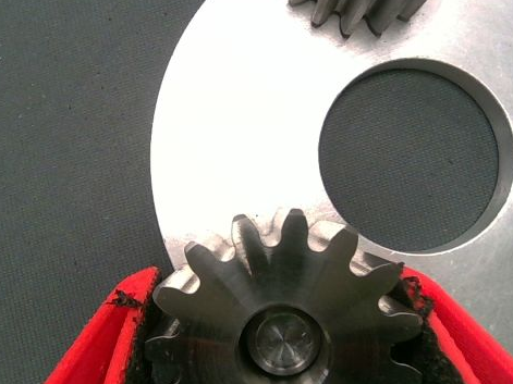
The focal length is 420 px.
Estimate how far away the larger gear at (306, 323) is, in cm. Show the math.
Actual size ~ 4.5 cm
Opposite edges: (170, 323), (420, 323)
Size in the image = 420 - 170 = 250 px
Distance = focal length * actual size / size in the image = 420 * 4.5 / 250 = 7.6 cm
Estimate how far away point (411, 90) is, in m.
0.12
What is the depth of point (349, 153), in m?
0.12
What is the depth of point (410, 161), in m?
0.12
